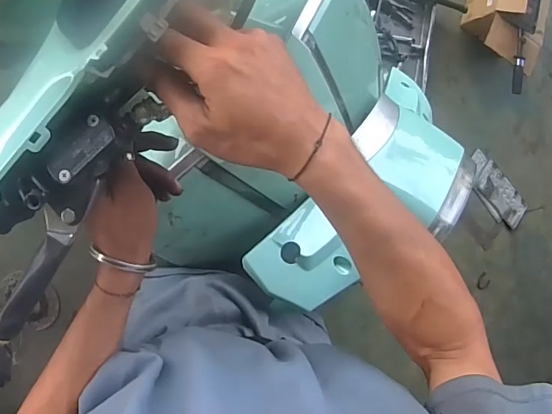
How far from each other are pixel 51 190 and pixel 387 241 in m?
0.24

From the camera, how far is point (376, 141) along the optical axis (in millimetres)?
545

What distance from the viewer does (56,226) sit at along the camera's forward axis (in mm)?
311

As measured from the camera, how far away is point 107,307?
372 mm

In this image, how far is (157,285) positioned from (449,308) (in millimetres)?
330

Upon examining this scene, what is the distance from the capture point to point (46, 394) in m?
0.37

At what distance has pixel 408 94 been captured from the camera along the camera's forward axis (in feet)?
2.21

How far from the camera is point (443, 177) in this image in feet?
1.78

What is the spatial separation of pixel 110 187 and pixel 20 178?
0.08 m

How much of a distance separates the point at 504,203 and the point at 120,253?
1.61 meters

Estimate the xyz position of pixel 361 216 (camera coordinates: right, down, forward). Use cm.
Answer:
(6.0, 0.8, 32.5)

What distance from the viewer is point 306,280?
508 millimetres

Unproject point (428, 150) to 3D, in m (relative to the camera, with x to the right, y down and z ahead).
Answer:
(0.195, -0.064, 0.563)

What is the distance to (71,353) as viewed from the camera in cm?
37.3

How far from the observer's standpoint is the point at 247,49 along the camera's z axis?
0.28 metres

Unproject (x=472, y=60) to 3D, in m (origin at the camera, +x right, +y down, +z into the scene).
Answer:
(0.730, -0.476, 1.501)

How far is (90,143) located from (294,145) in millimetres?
132

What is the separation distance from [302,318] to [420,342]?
0.727ft
